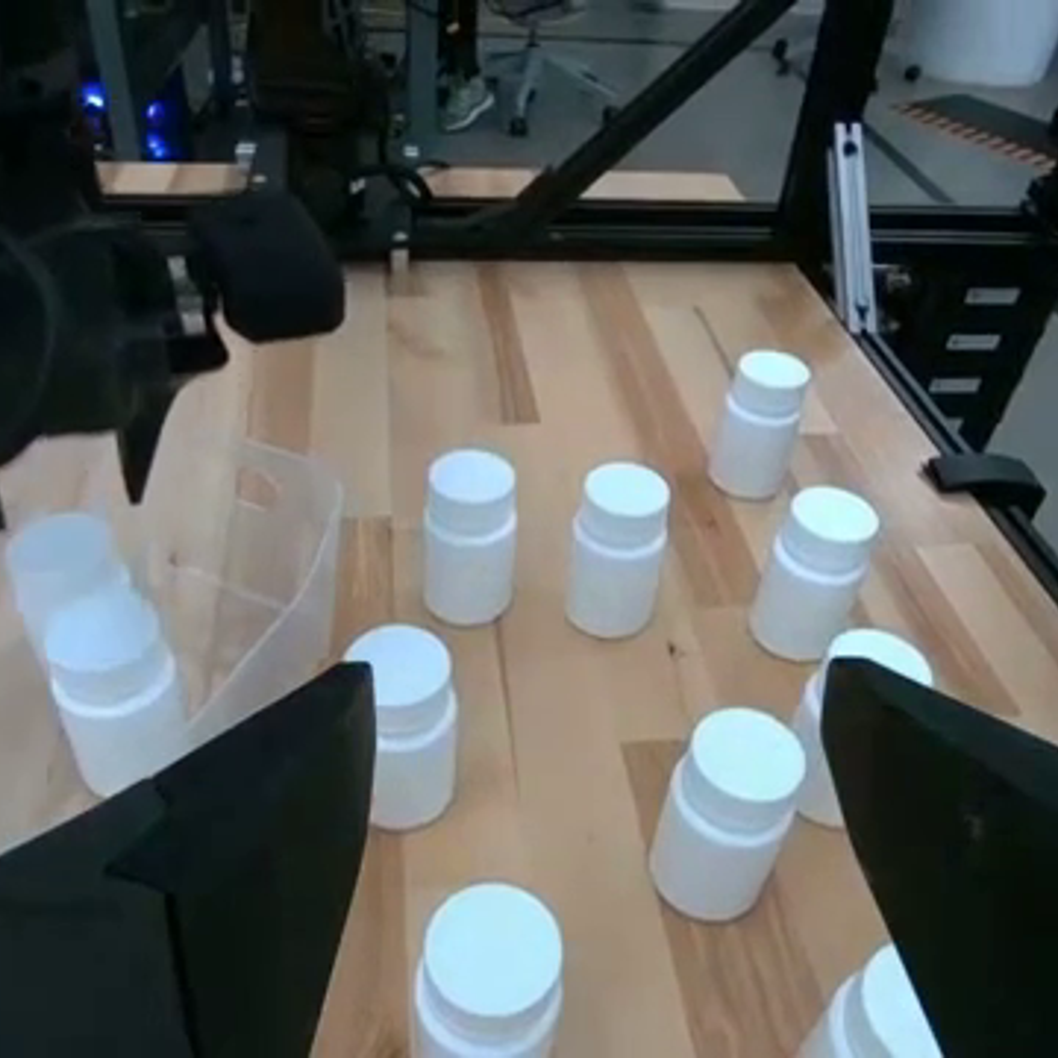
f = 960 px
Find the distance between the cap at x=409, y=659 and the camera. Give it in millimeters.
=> 316 mm
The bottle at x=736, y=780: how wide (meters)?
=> 0.038 m
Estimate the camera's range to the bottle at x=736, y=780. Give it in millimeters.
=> 288 mm
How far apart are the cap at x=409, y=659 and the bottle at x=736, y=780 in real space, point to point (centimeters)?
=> 11.1 cm
